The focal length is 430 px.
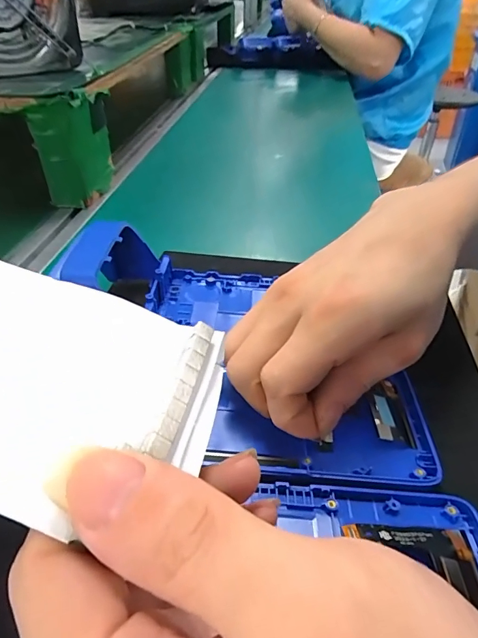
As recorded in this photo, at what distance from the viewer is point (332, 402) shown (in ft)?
0.644

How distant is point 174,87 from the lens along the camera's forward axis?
90.1 centimetres

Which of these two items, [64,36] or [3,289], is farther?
[64,36]

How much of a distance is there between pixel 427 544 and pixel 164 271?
0.230 meters

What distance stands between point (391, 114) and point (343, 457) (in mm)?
1183

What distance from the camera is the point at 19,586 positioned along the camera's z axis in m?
0.079

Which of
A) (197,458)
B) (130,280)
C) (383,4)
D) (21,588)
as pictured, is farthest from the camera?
(383,4)

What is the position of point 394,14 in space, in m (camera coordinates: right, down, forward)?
(0.310, -0.610, 0.927)

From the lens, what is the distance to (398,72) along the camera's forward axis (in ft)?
3.546

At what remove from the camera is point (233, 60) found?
1.193m

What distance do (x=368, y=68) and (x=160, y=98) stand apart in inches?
18.08

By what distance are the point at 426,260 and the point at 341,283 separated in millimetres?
44

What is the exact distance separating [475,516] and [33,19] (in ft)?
1.866

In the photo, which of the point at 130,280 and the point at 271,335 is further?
the point at 130,280

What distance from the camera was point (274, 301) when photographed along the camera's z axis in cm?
20.4

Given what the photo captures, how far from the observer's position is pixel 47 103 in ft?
1.287

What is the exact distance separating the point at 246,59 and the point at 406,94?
0.417 m

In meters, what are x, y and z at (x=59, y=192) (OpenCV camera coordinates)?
(-0.185, -0.128, 0.439)

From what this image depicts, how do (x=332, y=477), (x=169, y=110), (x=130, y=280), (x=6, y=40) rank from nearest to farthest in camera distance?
1. (x=332, y=477)
2. (x=130, y=280)
3. (x=6, y=40)
4. (x=169, y=110)

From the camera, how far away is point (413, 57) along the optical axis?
1.063 meters

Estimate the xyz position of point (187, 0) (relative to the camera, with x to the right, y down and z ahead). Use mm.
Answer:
(-140, -830, 1179)

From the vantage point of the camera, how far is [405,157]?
1332 mm
